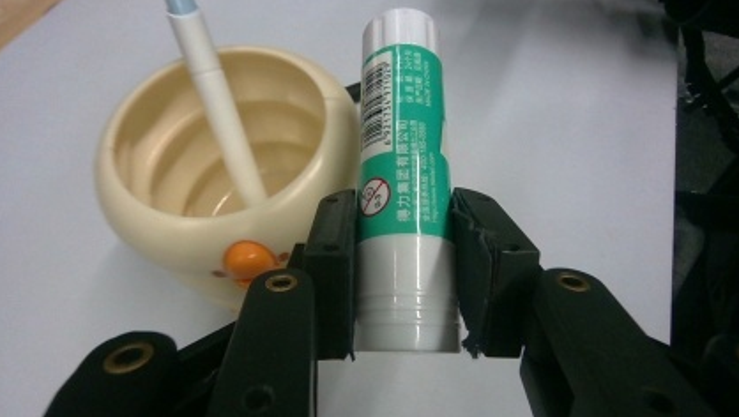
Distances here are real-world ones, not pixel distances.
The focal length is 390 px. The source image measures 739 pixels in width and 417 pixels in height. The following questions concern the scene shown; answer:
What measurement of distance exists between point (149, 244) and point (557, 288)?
121 millimetres

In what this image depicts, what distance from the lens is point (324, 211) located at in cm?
9.4

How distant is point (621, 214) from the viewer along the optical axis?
23.1 cm

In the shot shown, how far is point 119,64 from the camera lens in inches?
11.59

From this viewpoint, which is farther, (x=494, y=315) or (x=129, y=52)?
(x=129, y=52)

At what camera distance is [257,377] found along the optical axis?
51 millimetres

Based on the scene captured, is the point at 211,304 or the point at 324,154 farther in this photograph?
the point at 211,304

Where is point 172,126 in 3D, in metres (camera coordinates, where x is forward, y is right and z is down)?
(0.171, -0.089, -0.037)

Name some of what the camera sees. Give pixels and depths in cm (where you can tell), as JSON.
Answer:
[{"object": "cream ringed cup", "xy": [218, 163]}, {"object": "white pen", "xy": [218, 103], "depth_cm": 15.3}]

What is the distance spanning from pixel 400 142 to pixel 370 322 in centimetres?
4.5

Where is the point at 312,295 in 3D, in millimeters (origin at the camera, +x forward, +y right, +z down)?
(68, -10, 16)

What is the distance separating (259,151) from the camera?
0.220 metres

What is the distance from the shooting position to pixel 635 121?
0.264 meters

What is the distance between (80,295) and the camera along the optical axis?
0.211 m

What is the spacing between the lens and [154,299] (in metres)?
0.209

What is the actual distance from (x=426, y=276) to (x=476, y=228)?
16 mm

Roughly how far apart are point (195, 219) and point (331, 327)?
0.070 metres

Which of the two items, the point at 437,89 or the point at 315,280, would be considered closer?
the point at 315,280
